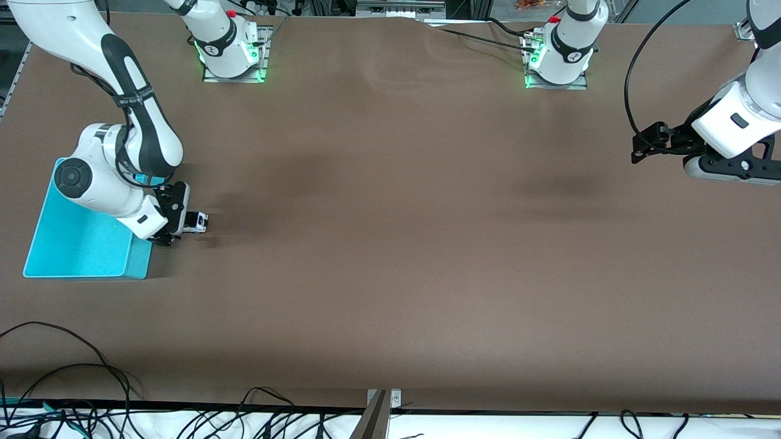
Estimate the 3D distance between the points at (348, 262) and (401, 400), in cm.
36.4
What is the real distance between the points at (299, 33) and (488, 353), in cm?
113.7
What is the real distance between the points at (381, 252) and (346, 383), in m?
0.339
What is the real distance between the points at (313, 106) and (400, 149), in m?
0.302
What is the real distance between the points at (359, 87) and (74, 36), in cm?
72.9
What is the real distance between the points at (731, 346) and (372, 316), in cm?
91.1
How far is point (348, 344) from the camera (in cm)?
99.9
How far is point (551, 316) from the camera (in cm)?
101.9
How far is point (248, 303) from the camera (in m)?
1.028
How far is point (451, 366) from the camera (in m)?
0.985
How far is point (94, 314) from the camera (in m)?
1.024
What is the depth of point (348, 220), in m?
1.105
